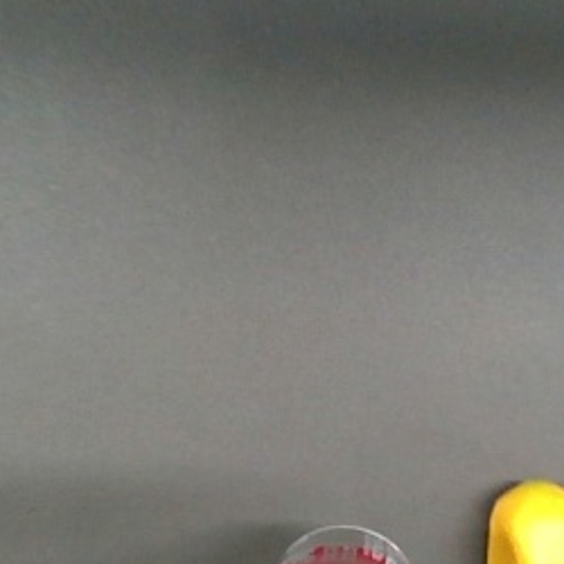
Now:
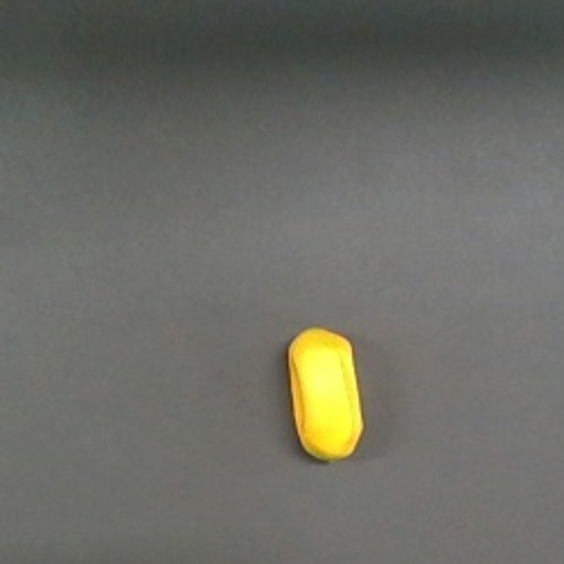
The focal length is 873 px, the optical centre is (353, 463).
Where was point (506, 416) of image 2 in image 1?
out of view
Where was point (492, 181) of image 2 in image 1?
out of view
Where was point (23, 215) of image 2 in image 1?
[131, 268]
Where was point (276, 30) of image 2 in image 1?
[534, 30]
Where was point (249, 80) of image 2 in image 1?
[484, 100]
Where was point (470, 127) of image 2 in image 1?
out of view
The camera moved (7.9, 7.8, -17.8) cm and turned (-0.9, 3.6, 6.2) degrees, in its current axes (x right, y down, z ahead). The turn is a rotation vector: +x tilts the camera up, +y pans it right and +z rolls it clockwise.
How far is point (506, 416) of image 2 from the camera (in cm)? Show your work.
Same point in image 1: out of view, so can't triangulate
Depth by eye ≈ 58.4 cm
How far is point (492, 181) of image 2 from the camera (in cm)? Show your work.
Same point in image 1: out of view, so can't triangulate
Depth by eye ≈ 55.6 cm
